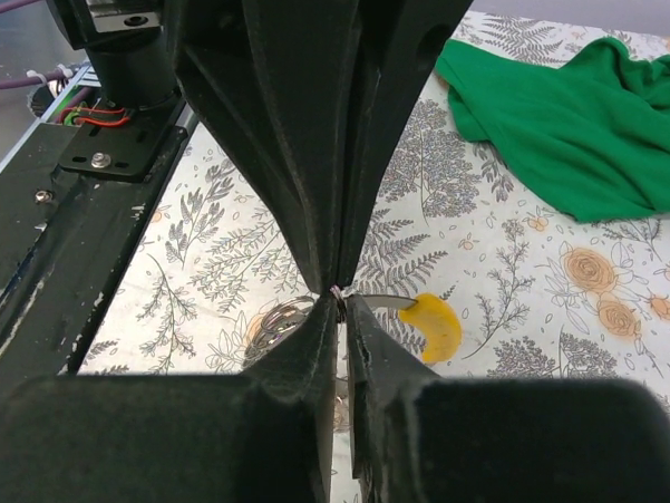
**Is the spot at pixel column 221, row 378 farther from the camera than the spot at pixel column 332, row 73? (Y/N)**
N.

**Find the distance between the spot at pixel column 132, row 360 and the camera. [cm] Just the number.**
26.8

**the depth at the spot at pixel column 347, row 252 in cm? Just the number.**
12.5

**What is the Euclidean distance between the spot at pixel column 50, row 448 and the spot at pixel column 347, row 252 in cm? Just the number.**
9.7

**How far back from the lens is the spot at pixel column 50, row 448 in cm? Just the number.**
3.2

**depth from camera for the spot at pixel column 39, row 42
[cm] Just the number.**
44.9

